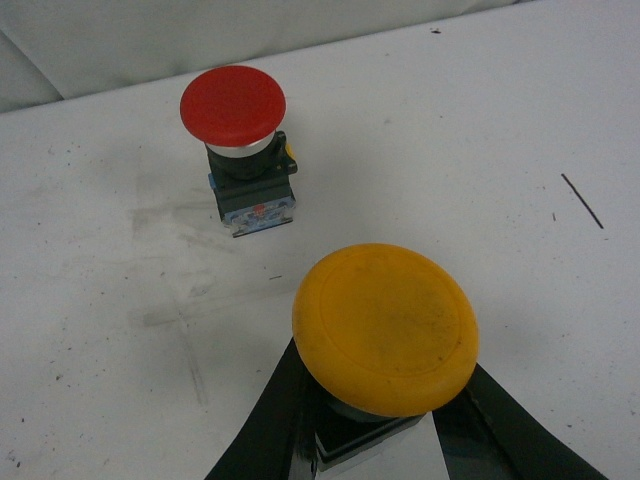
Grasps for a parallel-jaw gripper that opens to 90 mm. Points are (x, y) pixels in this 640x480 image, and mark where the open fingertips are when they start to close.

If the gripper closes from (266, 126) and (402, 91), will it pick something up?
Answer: No

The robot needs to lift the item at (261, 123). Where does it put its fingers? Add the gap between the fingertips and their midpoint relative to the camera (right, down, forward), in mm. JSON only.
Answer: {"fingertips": [[159, 175], [320, 130]], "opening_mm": 69, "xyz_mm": [-32, -39, 166]}

